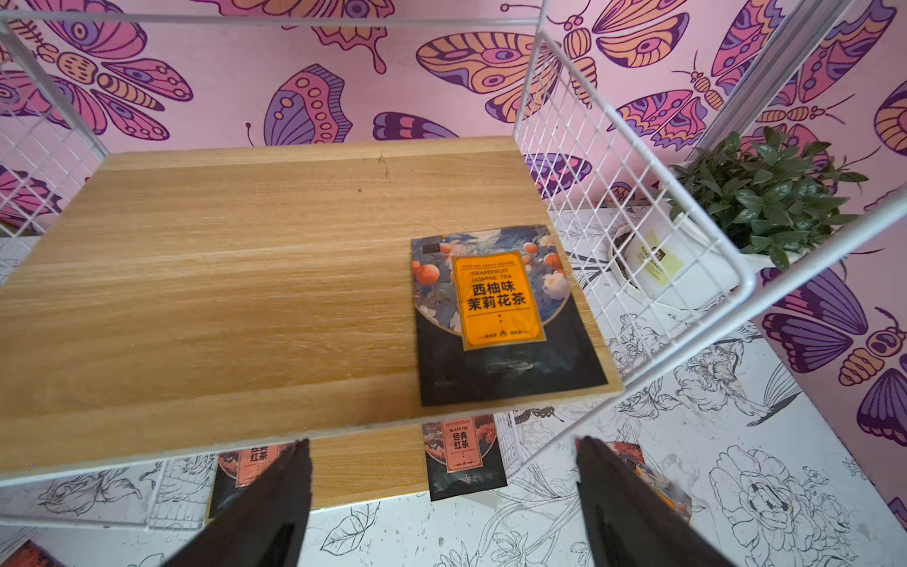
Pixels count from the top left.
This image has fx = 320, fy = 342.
Tell me how much farther the gripper must advance to line up with the orange-label tea bag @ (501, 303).
0.073 meters
Tell me how much farther the gripper must advance to line up with the green plant.
0.263 meters
Which way must you shift to be aligned with the orange-label tea bag: left or right?
right
